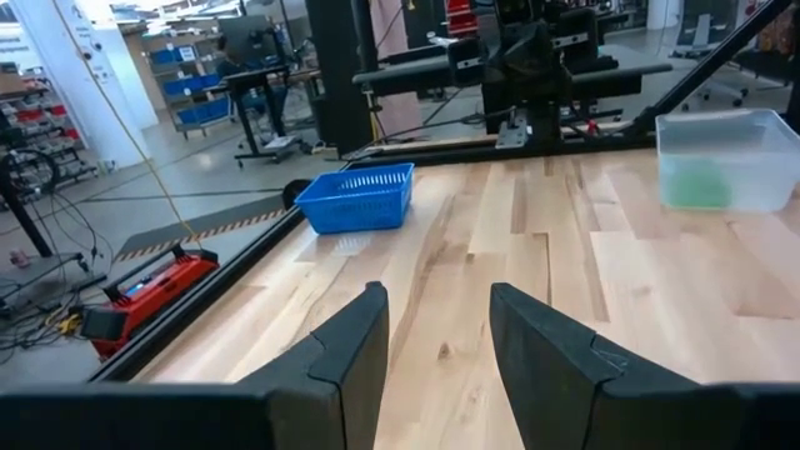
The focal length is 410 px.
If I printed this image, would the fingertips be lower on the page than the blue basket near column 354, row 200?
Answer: yes
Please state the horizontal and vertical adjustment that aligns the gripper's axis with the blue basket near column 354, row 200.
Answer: 75 millimeters left, then 89 millimeters down
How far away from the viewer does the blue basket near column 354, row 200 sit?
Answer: 525 millimeters
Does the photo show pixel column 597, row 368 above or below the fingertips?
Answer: below
